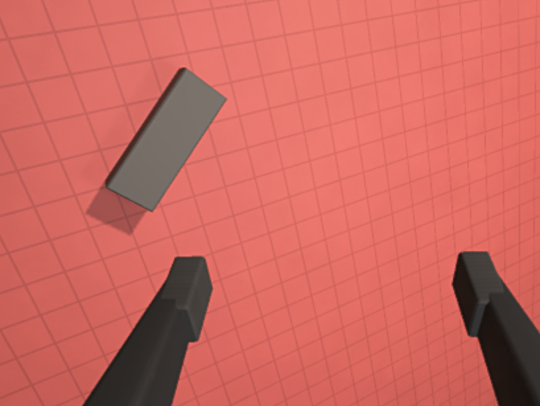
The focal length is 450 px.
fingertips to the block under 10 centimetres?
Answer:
no
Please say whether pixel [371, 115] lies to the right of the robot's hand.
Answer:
yes
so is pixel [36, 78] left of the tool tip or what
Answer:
yes
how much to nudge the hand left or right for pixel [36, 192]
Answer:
22.4 centimetres left
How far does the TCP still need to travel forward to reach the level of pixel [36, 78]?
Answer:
approximately 22.7 centimetres
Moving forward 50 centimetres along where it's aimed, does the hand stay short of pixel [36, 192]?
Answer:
no
